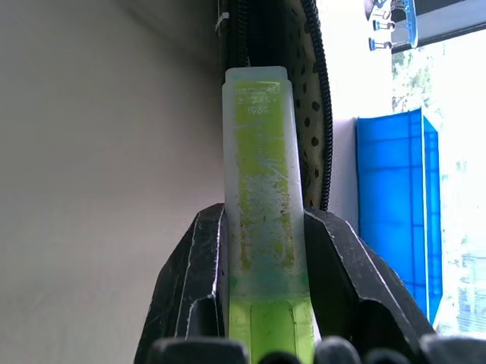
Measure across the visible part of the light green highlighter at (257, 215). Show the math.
Actual size ≈ 2.2 cm
Opposite edges: (228, 217), (303, 214)
Size in pixels = √((303 - 228)² + (217 - 214)²) = 75 px
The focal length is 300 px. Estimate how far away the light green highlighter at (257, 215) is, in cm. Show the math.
Distance from the camera = focal length × actual size / size in pixels = 300 × 2.2 / 75 = 8.8 cm
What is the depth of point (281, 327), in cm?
8.1
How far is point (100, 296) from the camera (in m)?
0.134
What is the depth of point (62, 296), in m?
0.122
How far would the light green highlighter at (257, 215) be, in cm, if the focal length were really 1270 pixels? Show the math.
Distance from the camera = focal length × actual size / size in pixels = 1270 × 2.2 / 75 = 37.3 cm
